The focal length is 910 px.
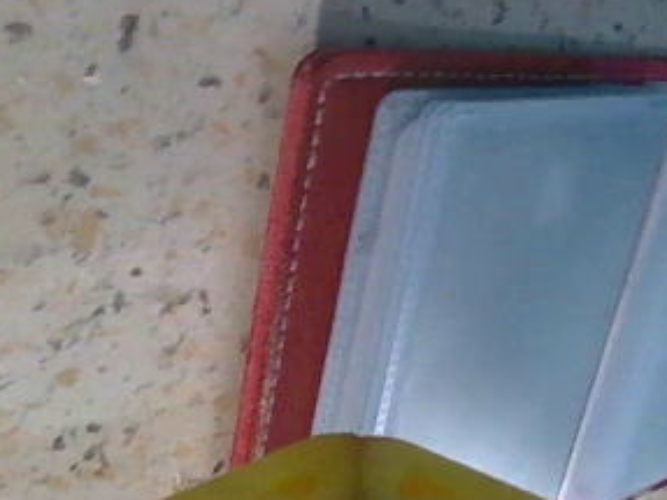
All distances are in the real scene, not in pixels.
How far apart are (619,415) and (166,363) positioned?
10.5 centimetres

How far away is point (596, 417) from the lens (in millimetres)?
184

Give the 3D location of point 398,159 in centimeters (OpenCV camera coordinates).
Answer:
(0.9, -1.2, 12.1)

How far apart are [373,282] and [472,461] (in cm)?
5.0

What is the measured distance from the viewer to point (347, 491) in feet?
0.259

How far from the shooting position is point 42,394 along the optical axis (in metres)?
0.115

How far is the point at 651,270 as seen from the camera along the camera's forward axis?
173mm

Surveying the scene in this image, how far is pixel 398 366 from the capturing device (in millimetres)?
138

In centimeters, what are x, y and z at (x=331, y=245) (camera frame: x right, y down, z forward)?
(0.0, -0.1, 12.3)

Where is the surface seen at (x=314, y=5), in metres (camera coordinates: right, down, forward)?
(-0.002, -0.031, 0.113)

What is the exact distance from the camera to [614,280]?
0.540 ft

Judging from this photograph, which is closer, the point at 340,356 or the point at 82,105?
the point at 82,105

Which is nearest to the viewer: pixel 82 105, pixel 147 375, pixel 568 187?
pixel 82 105

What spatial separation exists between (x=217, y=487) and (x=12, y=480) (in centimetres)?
4.9

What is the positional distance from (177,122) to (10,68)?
2.2 cm

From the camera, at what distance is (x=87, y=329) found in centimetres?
11.5

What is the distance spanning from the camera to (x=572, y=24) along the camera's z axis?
0.471 ft

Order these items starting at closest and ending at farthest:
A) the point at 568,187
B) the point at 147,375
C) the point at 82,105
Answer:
the point at 82,105
the point at 147,375
the point at 568,187

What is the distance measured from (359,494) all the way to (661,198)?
4.24 inches

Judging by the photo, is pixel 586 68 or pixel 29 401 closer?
pixel 29 401

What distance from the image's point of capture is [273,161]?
0.393ft

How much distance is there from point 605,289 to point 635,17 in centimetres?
4.9
